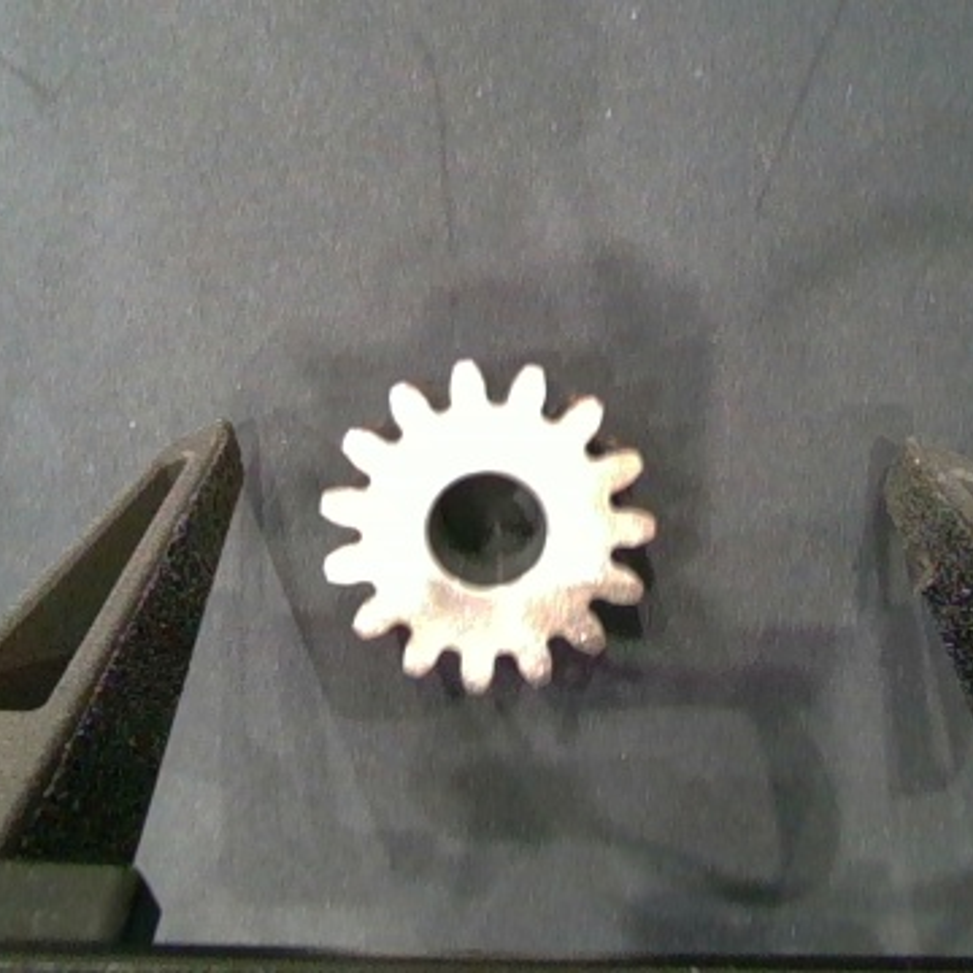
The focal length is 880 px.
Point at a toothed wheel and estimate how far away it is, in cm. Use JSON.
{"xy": [487, 522], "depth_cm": 13.5}
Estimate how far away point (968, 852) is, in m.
0.146
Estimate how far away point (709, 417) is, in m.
0.136
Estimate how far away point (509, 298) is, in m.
0.134
